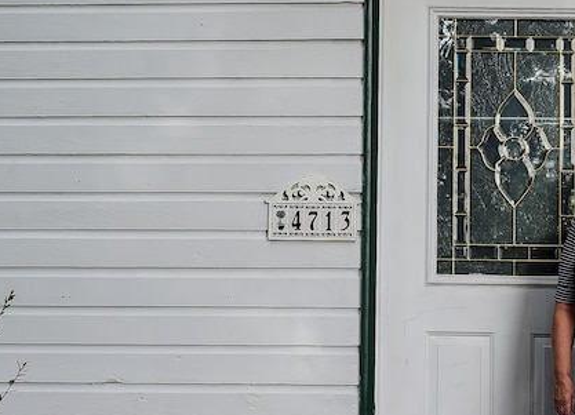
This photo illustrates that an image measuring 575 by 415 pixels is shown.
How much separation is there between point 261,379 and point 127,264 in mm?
628

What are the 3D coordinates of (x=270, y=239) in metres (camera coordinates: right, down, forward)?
(-0.06, 0.11, 3.95)

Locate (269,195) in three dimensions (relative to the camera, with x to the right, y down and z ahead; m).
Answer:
(-0.06, -0.04, 3.98)

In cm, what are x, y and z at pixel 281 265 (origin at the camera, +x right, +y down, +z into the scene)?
(-2, 20, 394)

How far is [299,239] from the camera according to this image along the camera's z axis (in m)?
3.94

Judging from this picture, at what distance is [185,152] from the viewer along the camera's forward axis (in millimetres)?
4032

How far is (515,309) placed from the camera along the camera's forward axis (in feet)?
12.9

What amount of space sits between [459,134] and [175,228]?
1.07 metres

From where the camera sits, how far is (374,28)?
401cm

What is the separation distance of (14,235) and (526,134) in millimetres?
1863

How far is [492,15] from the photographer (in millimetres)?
4064

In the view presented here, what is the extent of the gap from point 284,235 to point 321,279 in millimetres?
203

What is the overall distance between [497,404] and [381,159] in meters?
0.97

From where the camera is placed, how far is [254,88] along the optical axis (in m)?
4.03

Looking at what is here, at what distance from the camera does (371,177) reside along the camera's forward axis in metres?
3.93

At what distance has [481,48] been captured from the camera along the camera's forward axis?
407 cm

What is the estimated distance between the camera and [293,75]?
4012 mm

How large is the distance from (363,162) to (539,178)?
25.2 inches
